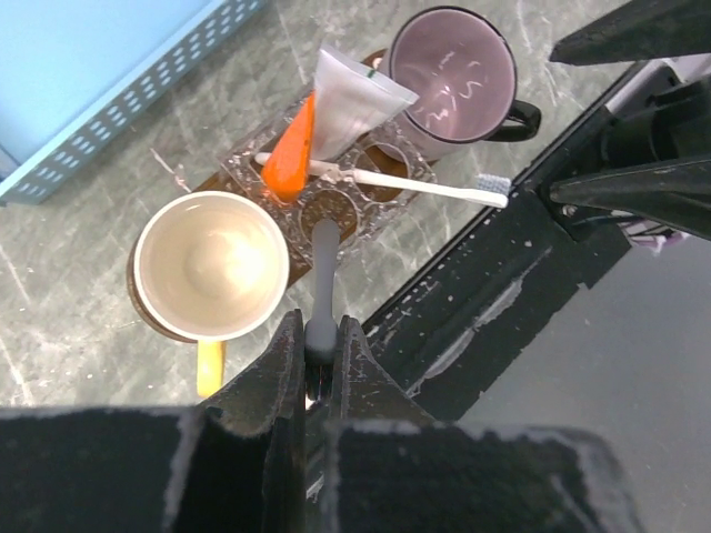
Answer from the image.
Q1. Nearer to camera: the spot at column 456, row 420, or the spot at column 158, row 237?
A1. The spot at column 158, row 237

Q2. Nearer to camera: the spot at column 217, row 86, or the spot at column 701, row 327?
A2. The spot at column 217, row 86

Q3. Nearer to camera: the spot at column 146, row 274, or the spot at column 56, row 267?
A3. The spot at column 146, row 274

Q4. distance from camera to the spot at column 313, row 53?
A4. 40 cm

